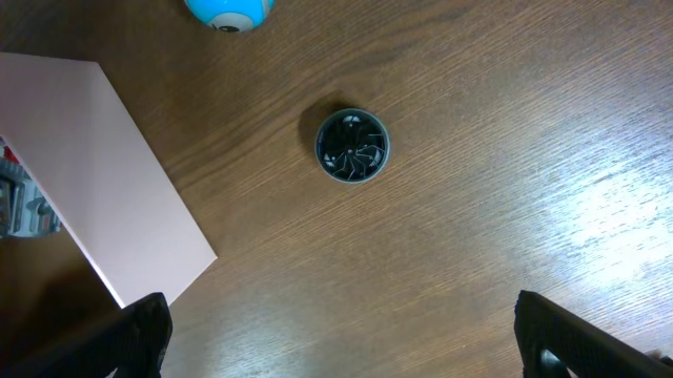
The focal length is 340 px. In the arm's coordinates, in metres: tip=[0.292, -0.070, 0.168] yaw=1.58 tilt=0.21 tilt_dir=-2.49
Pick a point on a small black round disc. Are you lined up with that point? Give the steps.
Small black round disc: pixel (352, 145)
Going straight down, the gripper lands at: (362, 180)
Offset right in the image: about -0.008 m
Offset up in the image: about 0.026 m
Image right, in the arm's axes = (cos(yaw), sin(yaw)) = (cos(1.58), sin(1.58)) = (-0.009, 1.000)
Image up, in the arm's axes = (-sin(yaw), cos(yaw)) = (-1.000, -0.009)
Move = offset right * image right + offset up * image up = -0.008 * (-0.009, 1.000) + 0.026 * (-1.000, -0.009) = (-0.026, -0.008) m
Target = tip + move = (0.292, -0.070) + (-0.026, -0.008) = (0.266, -0.078) m
Distance to move = sqrt((-0.026)^2 + (-0.008)^2) = 0.027 m
Lined up (within 0.02 m)? 0.027 >= 0.02, so no
